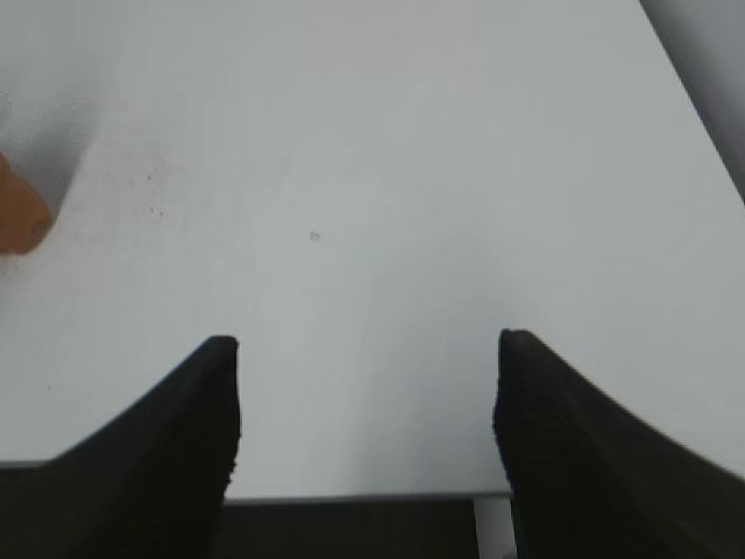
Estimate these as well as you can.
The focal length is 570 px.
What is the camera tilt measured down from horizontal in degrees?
57°.
